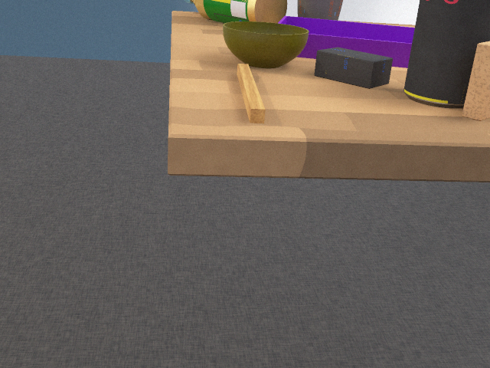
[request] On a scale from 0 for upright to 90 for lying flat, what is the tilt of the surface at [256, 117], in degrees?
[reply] Approximately 0°
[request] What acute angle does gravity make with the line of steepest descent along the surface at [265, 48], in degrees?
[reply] Approximately 21°
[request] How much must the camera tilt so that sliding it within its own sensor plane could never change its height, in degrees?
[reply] Approximately 67°
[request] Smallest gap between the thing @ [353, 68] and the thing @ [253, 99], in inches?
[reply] Approximately 3 in
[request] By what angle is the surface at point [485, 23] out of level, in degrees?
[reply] Approximately 90°
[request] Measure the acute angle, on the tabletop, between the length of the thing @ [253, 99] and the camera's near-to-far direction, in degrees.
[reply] Approximately 6°
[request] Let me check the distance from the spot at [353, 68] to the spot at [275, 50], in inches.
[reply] Approximately 3 in
